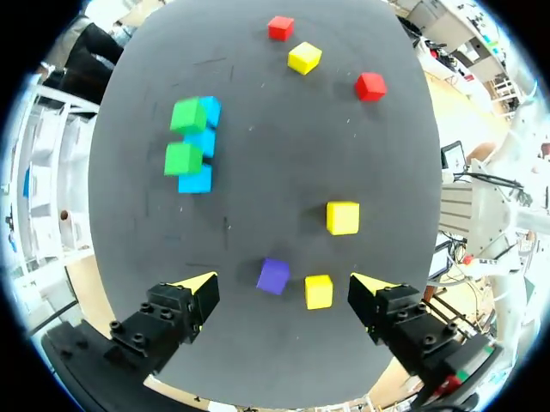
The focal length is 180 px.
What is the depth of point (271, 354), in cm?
23.9
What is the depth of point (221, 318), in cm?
23.1
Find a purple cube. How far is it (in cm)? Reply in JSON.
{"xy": [274, 275], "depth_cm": 19.1}
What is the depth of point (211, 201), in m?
0.214
